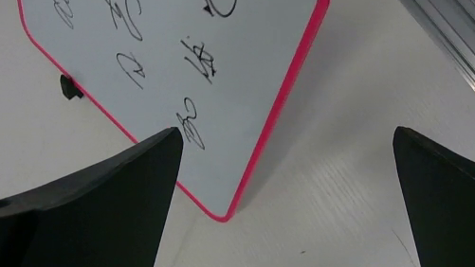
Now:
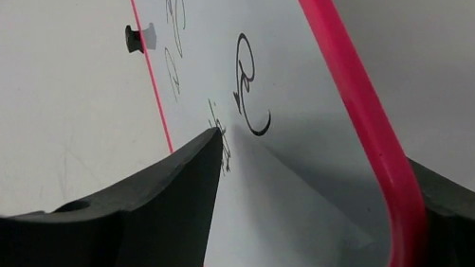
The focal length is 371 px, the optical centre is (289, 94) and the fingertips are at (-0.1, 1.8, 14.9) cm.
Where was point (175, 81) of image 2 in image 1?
[137, 71]
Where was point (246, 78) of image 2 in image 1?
out of view
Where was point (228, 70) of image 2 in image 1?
out of view
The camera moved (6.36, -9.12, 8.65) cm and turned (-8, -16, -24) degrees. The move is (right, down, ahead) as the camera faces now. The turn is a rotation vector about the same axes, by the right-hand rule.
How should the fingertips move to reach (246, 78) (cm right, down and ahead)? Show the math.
In image 1: out of view, so can't triangulate
Depth: about 13.9 cm
Right of the camera = (x - centre x) * depth / focal length = (246 - 289) * 13.9 / 371 = -1.6 cm
Down from the camera = (y - centre y) * depth / focal length = (78 - 94) * 13.9 / 371 = -0.6 cm
Offset = (right, down, depth) - fingertips = (-1.6, -0.6, 13.9) - (-0.1, 1.8, 14.9) = (-1.5, -2.4, -1.0) cm
Between the fingers? no
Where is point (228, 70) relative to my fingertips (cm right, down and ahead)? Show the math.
In image 1: out of view, so can't triangulate
Depth: about 15.5 cm
Right of the camera = (x - centre x) * depth / focal length = (228 - 289) * 15.5 / 371 = -2.5 cm
Down from the camera = (y - centre y) * depth / focal length = (70 - 94) * 15.5 / 371 = -1.0 cm
Offset = (right, down, depth) - fingertips = (-2.5, -1.0, 15.5) - (-0.1, 1.8, 14.9) = (-2.4, -2.8, 0.6) cm
Between the fingers? no
